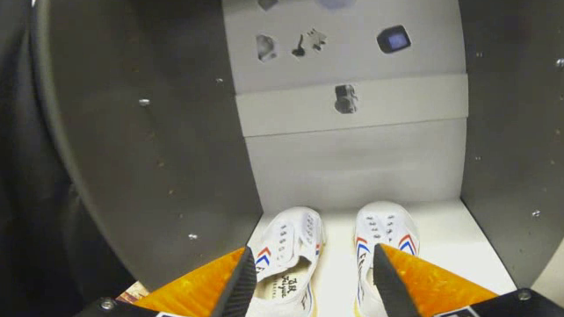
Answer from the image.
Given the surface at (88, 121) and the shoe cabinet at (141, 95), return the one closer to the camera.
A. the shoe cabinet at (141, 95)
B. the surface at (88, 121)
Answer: B. the surface at (88, 121)
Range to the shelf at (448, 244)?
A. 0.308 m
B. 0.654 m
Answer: A. 0.308 m
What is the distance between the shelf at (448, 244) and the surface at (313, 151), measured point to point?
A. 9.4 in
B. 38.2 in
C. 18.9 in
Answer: A. 9.4 in
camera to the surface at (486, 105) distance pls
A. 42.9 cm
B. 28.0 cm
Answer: B. 28.0 cm
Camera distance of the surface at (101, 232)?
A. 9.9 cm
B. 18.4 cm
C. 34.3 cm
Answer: B. 18.4 cm
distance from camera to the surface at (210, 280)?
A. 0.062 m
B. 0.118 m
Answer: B. 0.118 m
